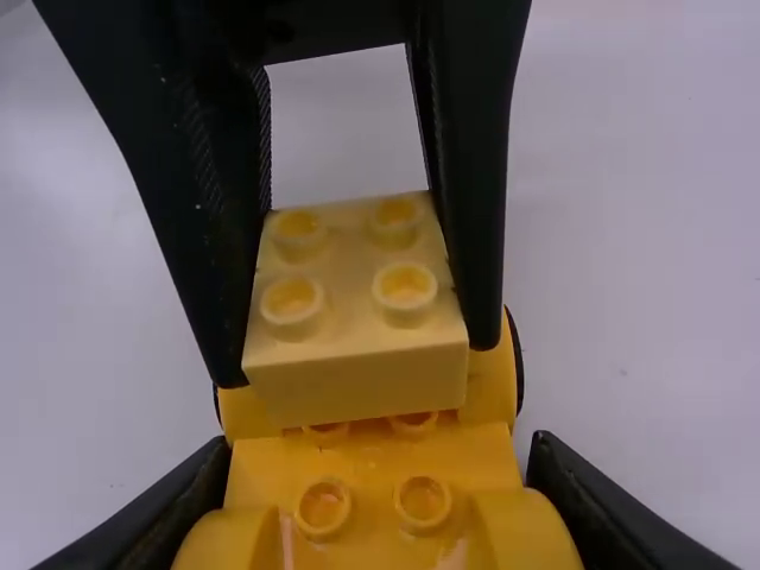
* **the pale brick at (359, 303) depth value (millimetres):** 75
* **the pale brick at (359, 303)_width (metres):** 0.03
